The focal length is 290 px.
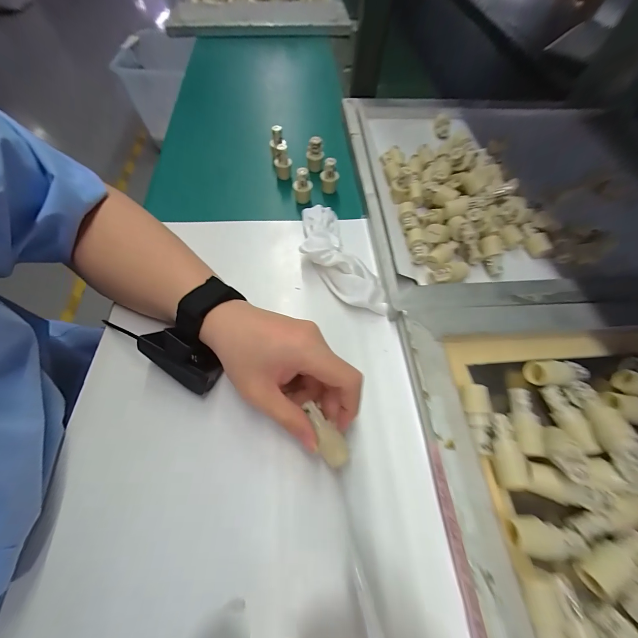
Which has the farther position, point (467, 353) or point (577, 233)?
point (577, 233)

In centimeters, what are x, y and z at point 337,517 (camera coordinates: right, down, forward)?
(1.5, 15.9, 23.3)

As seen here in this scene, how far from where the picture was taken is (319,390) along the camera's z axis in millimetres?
247

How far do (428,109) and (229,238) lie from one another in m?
0.424

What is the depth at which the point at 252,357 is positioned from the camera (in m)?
0.216

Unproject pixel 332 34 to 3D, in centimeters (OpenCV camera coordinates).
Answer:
(3.3, -70.4, 71.7)

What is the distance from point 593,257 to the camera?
342mm

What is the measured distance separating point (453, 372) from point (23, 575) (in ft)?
1.185

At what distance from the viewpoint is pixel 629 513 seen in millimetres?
205

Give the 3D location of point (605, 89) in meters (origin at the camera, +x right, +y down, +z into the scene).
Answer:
(0.541, -0.433, 0.547)

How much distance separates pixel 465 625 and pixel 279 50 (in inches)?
38.97

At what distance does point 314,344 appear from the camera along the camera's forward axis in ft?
0.687

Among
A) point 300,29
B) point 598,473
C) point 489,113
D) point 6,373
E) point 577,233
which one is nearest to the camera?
point 6,373

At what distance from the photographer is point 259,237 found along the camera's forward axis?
350mm

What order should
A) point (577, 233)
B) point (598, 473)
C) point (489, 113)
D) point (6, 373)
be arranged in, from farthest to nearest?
point (489, 113), point (577, 233), point (598, 473), point (6, 373)

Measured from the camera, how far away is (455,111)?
49.8 centimetres

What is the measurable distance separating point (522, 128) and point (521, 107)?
69 millimetres

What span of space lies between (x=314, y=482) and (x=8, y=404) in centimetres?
22.4

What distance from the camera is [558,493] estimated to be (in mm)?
214

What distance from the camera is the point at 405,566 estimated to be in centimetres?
20.9

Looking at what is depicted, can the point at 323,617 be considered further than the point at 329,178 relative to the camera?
No

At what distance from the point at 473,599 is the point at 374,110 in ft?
1.998
